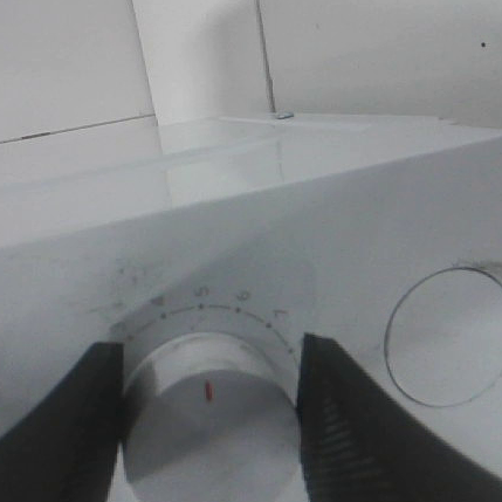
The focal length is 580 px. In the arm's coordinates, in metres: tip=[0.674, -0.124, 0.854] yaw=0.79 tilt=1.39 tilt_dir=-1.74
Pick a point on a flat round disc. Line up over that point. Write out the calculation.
Flat round disc: pixel (449, 336)
Spot straight below the gripper: (210, 386)
Gap right in the picture ≈ -0.004 m
Gap up in the picture ≈ -0.011 m (as if seen from straight overhead; perspective puts the point's pixel above the landing spot)
Picture right, in the arm's axes = (cos(yaw), sin(yaw)) = (cos(0.79), sin(0.79)) = (0.704, 0.710)
Picture up, in the arm's axes = (-sin(yaw), cos(yaw)) = (-0.710, 0.704)
Move = gap right × picture right + gap up × picture up = -0.004 × (0.704, 0.710) + (-0.011) × (-0.710, 0.704) = (0.005, -0.011) m
New position = tip + move = (0.674, -0.124) + (0.005, -0.011) = (0.679, -0.135) m
Distance to move = √(0.005² + (-0.011)²) = 0.012 m
Already lined up (within 0.02 m)? 0.012 < 0.02, so yes
